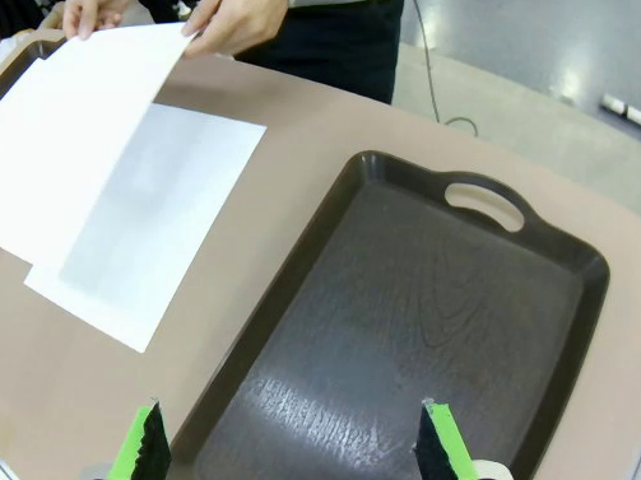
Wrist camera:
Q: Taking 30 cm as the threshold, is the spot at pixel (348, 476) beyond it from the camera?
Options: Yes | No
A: Yes
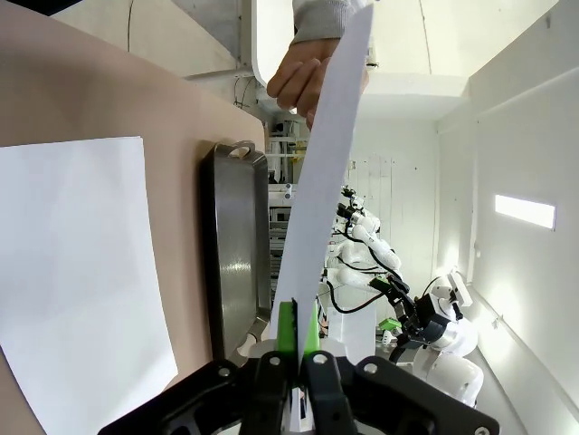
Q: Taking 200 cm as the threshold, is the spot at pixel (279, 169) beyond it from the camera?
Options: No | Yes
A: Yes
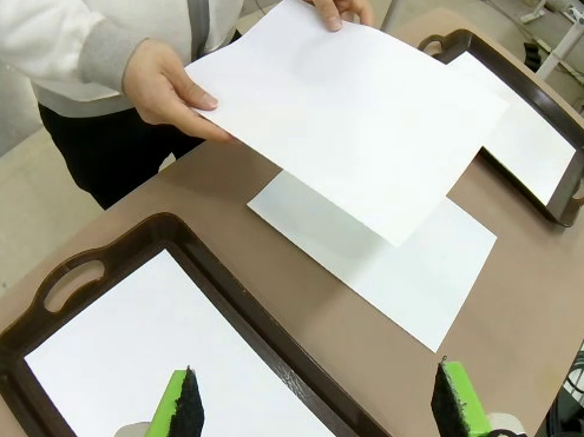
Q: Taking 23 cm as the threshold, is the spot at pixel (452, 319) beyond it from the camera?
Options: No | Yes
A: Yes
